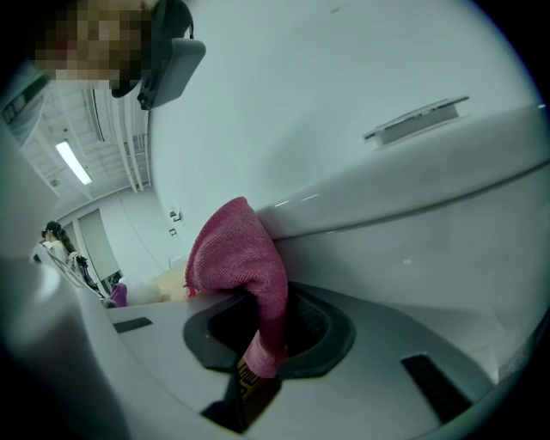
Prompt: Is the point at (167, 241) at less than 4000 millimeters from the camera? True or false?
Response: true

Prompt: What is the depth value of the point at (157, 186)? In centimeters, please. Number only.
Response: 193.0

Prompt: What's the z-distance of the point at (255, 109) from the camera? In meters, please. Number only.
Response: 0.289

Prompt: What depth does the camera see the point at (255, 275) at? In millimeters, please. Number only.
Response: 83

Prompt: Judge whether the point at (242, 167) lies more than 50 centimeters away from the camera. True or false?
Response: false

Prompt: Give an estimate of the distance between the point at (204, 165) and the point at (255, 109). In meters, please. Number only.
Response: 0.378

